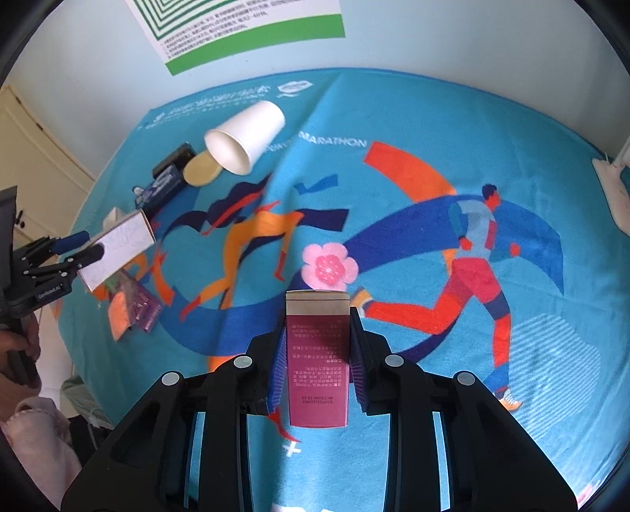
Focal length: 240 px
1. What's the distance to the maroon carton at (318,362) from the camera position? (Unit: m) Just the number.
0.102
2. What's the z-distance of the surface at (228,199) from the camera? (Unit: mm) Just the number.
272
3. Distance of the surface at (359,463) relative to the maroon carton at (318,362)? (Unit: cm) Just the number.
12.7
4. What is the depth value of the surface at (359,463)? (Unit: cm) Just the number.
13.9
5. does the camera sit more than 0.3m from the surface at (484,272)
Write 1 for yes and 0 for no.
0
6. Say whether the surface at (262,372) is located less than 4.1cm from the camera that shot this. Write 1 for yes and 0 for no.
0
